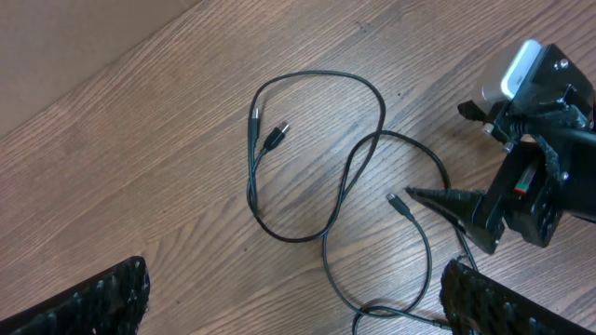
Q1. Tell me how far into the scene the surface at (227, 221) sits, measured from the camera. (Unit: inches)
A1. 15.2 inches

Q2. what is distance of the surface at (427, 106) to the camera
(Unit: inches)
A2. 14.1 inches

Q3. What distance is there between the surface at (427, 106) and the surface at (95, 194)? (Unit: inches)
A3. 17.8 inches

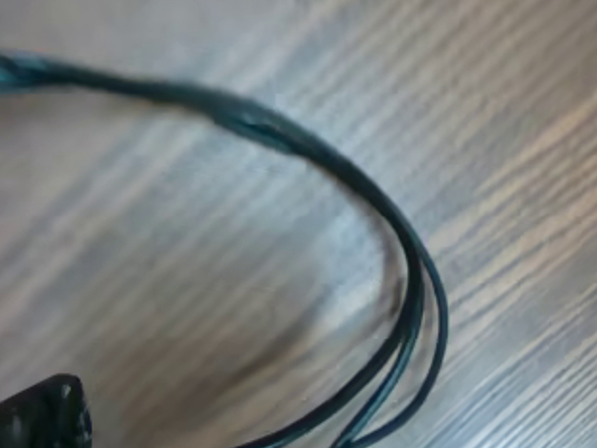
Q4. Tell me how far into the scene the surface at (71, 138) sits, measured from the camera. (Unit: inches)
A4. 10.8 inches

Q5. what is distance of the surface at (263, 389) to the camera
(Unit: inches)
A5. 10.6 inches

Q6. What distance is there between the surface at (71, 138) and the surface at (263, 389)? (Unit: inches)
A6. 5.2 inches

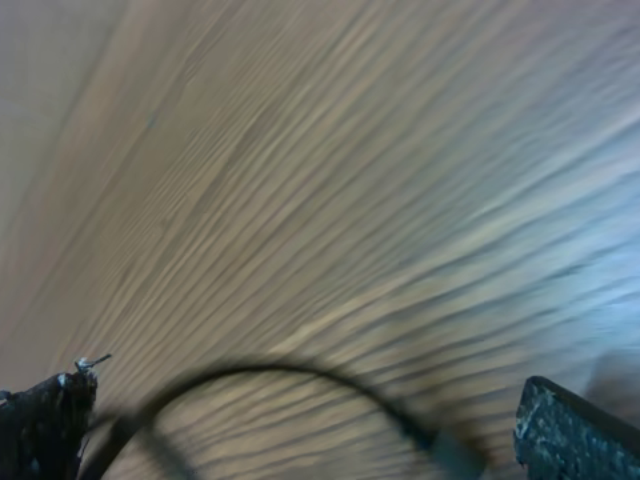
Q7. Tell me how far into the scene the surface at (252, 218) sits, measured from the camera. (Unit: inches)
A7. 9.3 inches

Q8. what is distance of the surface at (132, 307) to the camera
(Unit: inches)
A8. 12.5 inches

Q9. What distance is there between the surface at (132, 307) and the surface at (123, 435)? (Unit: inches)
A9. 3.6 inches

